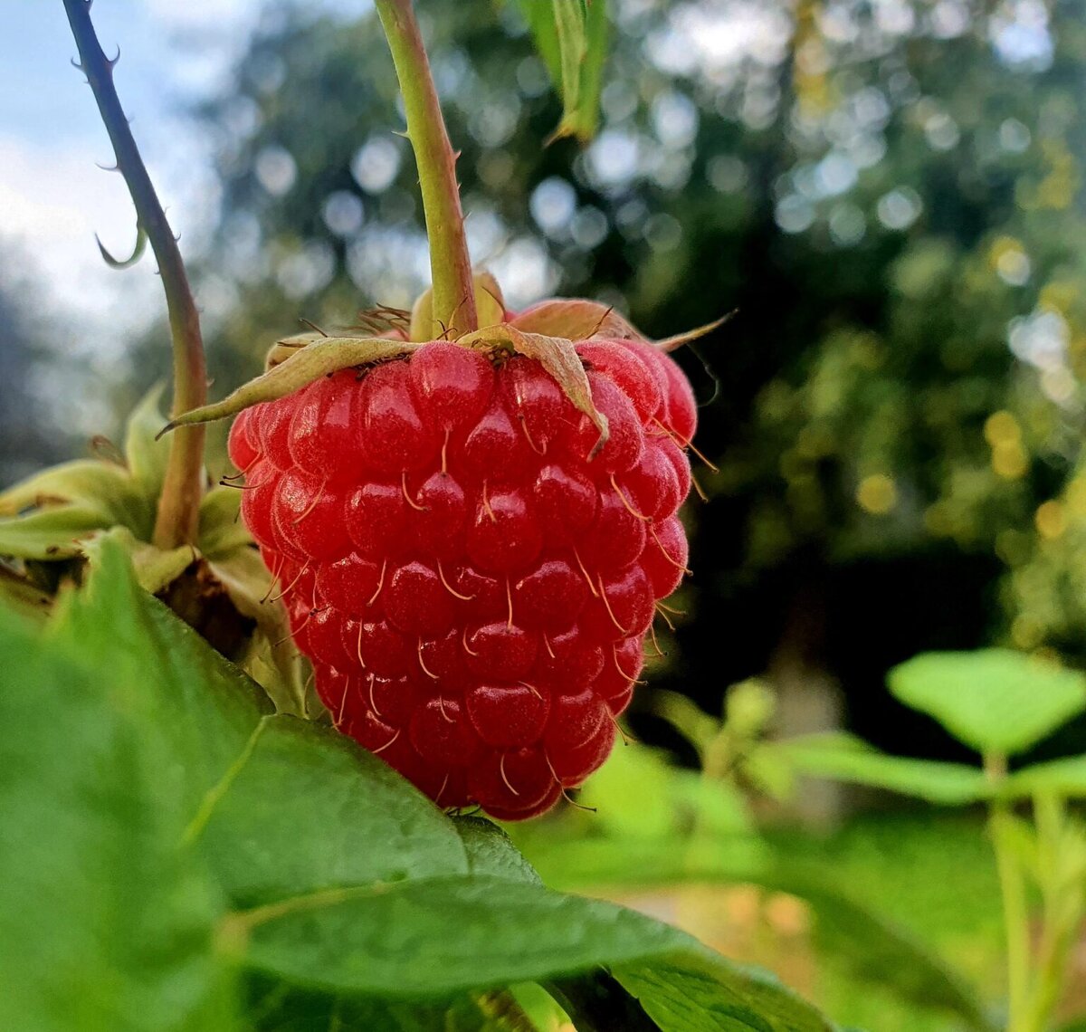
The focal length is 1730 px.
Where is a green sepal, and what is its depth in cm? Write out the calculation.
Location: (298, 373)
Edge pixels: (158, 431), (419, 344)
Size in the image = √((419 − 158)² + (431 − 344)²) = 275 px
True size ≈ 1.2 cm
Depth = focal length × true size ÷ size in the image = 1730 × 1.2 ÷ 275 = 7.5 cm
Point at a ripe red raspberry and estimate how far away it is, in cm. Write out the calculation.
Location: (474, 556)
Edge pixels: (445, 344), (510, 817)
Size in the image = √((510 − 445)² + (817 − 344)²) = 477 px
True size ≈ 2.2 cm
Depth = focal length × true size ÷ size in the image = 1730 × 2.2 ÷ 477 = 8.0 cm
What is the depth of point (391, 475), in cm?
8.0
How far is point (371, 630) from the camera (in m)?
0.08
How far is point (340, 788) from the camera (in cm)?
6.2
